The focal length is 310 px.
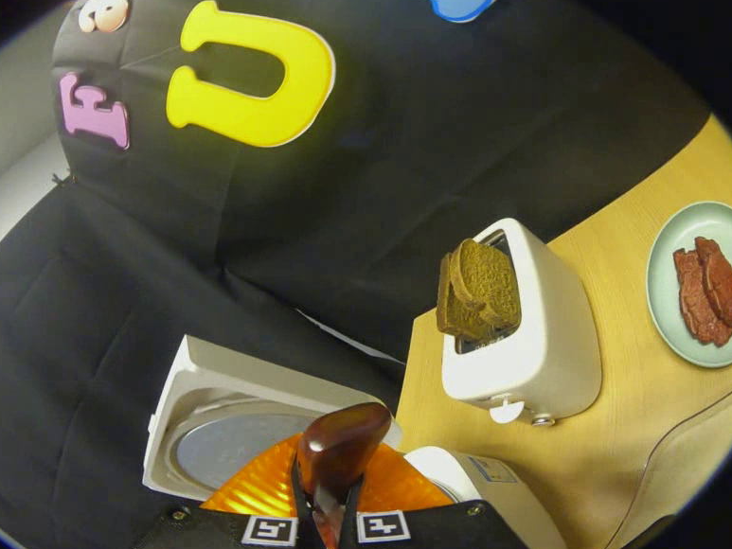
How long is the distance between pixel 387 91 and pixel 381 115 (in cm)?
4.0

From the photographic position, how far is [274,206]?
19.56 inches

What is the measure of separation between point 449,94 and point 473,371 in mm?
339

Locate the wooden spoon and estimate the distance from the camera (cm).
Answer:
(338, 440), 7.8 cm

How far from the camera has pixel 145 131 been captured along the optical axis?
0.411 m

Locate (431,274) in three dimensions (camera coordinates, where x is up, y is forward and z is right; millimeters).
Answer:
(0, 523, 115)

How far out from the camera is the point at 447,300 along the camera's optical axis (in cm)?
28.7

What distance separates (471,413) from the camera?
39.9 cm

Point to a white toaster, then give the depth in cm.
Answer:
[538, 345], 20.6 cm

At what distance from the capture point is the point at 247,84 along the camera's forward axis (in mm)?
327

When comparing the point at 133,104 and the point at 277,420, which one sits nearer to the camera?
the point at 277,420

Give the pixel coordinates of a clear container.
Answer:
(689,458)

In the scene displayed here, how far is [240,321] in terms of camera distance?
0.722 meters

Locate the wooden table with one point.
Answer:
(623, 400)

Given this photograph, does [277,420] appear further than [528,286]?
No

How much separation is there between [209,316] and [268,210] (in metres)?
0.418

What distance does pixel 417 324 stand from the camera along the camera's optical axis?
66.9 centimetres

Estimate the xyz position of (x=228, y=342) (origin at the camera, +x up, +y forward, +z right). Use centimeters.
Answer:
(-20.8, 75.0, -37.5)

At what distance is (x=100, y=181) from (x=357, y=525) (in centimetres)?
89.4

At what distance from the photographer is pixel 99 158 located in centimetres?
47.5

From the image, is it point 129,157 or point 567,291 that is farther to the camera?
point 129,157
